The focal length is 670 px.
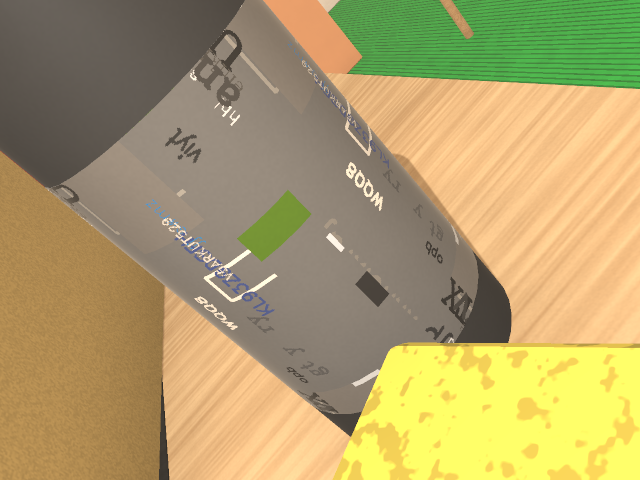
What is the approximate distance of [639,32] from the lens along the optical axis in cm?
146.7

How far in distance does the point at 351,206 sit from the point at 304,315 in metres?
0.02

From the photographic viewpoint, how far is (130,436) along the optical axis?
0.21 meters

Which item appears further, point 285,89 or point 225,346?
point 225,346

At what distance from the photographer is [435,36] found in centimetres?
220.6

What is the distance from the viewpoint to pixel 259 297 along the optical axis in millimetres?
124

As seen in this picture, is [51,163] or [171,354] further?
[171,354]

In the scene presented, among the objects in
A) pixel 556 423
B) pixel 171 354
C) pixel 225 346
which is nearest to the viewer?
pixel 556 423

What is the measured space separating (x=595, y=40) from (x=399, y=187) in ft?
5.33

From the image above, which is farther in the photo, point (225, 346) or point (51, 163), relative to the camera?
point (225, 346)

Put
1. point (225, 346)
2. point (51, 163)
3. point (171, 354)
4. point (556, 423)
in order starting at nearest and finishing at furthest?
point (556, 423) < point (51, 163) < point (225, 346) < point (171, 354)

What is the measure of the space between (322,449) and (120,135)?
0.10 m

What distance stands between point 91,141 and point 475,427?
0.07 meters

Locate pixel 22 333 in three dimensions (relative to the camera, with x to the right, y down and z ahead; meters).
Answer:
(-0.089, 0.028, 0.200)

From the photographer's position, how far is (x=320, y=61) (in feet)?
8.10

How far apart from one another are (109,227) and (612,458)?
0.287 feet

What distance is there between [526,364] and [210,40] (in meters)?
0.07

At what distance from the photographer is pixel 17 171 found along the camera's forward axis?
0.27 m

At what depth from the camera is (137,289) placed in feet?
0.93

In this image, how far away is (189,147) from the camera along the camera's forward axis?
10.7cm

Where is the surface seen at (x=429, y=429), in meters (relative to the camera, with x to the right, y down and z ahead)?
(0.016, 0.029, 0.101)

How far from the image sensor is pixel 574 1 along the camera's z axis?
1.75 m

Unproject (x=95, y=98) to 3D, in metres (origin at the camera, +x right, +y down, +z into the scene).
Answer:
(-0.034, -0.021, 0.101)
